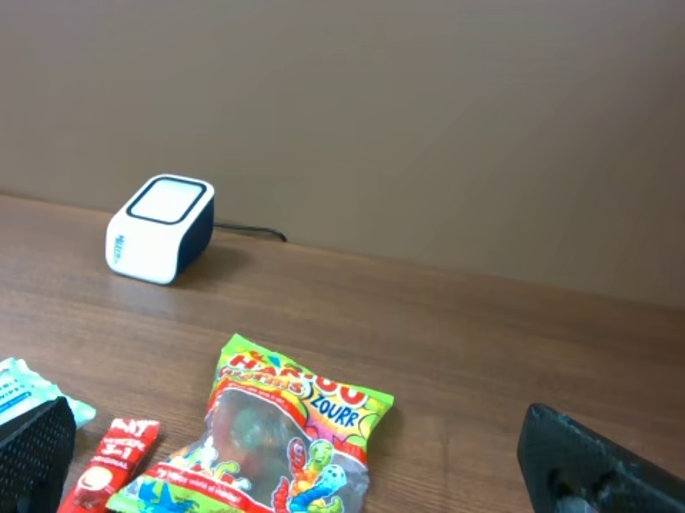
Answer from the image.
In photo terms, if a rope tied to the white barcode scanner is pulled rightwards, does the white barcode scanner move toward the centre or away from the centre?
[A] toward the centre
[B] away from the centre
A
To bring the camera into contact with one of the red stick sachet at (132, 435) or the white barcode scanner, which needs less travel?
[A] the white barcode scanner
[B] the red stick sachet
B
